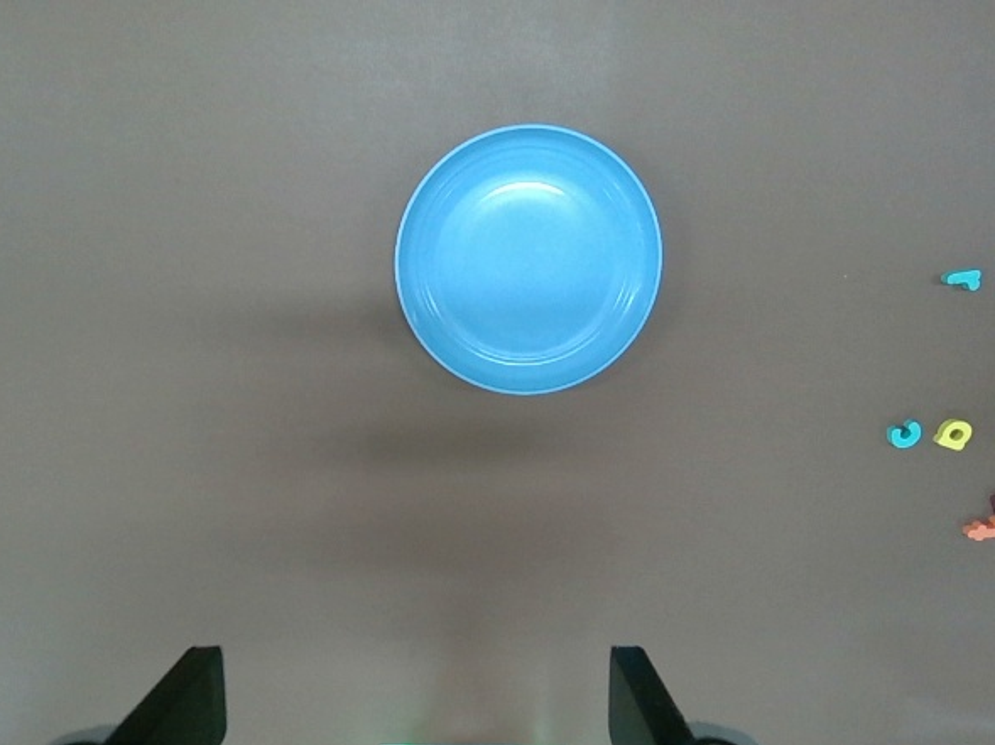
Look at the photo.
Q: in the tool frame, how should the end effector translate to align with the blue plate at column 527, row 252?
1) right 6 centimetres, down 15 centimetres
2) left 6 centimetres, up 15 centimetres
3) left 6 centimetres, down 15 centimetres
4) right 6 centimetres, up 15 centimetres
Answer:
4)
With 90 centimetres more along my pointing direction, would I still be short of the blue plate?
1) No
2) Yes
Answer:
1)
